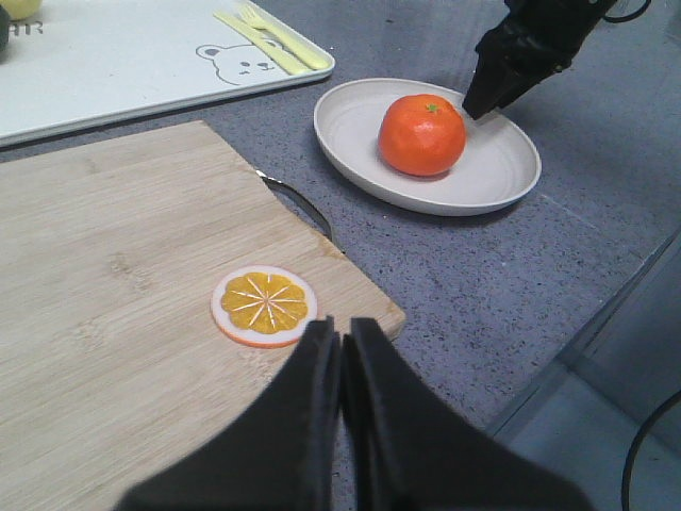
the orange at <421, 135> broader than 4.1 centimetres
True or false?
True.
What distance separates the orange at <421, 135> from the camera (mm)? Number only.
413
